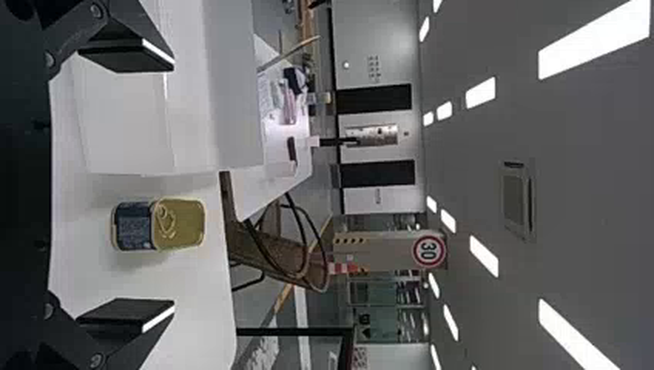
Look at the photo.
Estimate the distance between the camera and the point at x=392, y=80.
1) 29 feet
2) 61 feet

1) 29 feet

Which of these is closer to the viewer: the point at x=384, y=62 or the point at x=159, y=124?
1) the point at x=159, y=124
2) the point at x=384, y=62

1) the point at x=159, y=124

Seen from the camera, which is farther off, the point at x=369, y=202 or the point at x=136, y=117?
1) the point at x=136, y=117
2) the point at x=369, y=202

2) the point at x=369, y=202

The point at x=116, y=233 and the point at x=374, y=53: which of them is farther from the lens?
1) the point at x=374, y=53
2) the point at x=116, y=233

1) the point at x=374, y=53

From the point at x=136, y=117, how far is the point at x=392, y=80?
1) 61 feet
2) 29 feet

2) 29 feet

